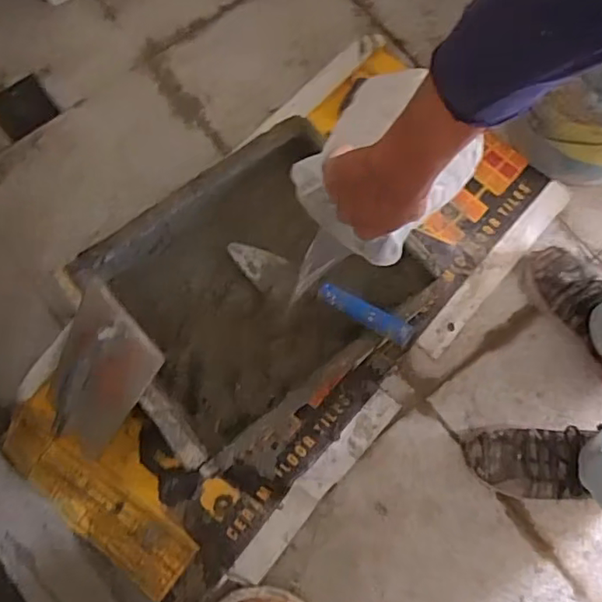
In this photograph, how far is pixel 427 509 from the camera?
2.894ft

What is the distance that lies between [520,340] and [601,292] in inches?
5.66

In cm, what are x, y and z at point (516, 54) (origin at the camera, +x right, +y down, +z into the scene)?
(12.6, -14.4, 33.0)

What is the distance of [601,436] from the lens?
2.556ft

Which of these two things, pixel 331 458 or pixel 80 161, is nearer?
pixel 331 458

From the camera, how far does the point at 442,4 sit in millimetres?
1128

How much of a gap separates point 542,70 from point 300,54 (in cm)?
83.3

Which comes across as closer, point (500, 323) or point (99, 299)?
point (99, 299)

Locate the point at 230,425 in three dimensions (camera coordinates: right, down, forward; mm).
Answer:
(-106, 188, 849)

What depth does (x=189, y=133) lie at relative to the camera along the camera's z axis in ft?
3.384

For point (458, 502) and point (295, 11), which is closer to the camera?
point (458, 502)

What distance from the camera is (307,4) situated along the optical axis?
3.646 ft

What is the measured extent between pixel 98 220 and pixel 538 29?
32.72 inches

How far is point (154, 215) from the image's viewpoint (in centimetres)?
87.9

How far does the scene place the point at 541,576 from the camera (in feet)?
2.814

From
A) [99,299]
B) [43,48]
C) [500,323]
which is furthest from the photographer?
[43,48]

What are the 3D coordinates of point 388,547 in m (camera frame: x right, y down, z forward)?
(0.134, 0.379, 0.865)

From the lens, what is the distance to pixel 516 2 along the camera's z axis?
1.035 feet

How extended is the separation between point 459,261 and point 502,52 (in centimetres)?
66.0

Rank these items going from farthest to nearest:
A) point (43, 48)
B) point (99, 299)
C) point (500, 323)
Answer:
1. point (43, 48)
2. point (500, 323)
3. point (99, 299)

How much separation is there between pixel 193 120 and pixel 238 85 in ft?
0.339

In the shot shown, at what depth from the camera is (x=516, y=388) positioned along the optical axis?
0.925 m

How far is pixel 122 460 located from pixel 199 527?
6.23 inches
